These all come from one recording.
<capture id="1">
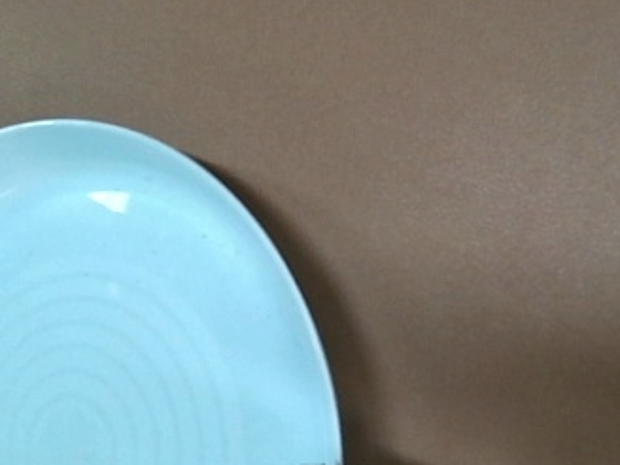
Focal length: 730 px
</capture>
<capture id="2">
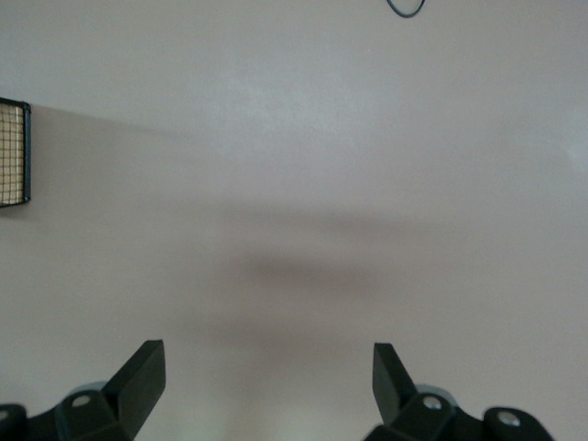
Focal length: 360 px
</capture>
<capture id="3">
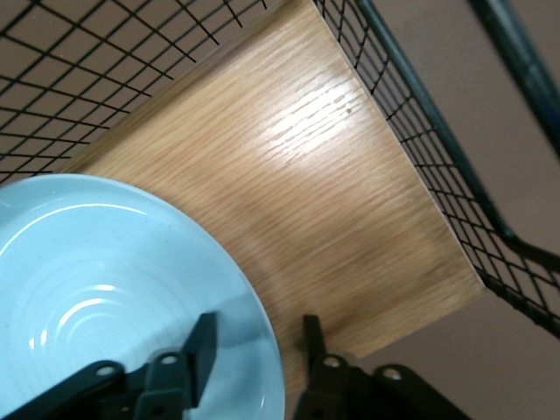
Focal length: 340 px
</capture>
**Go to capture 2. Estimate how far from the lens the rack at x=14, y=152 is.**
53.4 cm

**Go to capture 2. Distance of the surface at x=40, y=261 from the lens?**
59.1 cm

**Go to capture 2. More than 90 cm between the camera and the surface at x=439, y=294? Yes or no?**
no

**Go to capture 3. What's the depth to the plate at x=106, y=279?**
15.9 cm

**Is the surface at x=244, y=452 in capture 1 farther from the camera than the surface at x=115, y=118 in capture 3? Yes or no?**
no

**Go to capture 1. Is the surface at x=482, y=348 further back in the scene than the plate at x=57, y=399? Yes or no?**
no

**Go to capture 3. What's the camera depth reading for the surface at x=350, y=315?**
15.2 cm

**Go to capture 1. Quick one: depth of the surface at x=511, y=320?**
16.4 cm

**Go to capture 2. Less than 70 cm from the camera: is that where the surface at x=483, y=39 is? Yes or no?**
yes

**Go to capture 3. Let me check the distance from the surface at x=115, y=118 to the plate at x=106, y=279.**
21.8 cm

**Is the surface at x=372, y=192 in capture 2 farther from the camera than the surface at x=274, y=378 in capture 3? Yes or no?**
yes

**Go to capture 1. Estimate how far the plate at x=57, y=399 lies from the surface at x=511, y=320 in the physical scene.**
13.2 cm

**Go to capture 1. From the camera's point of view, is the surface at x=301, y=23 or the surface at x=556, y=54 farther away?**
the surface at x=301, y=23

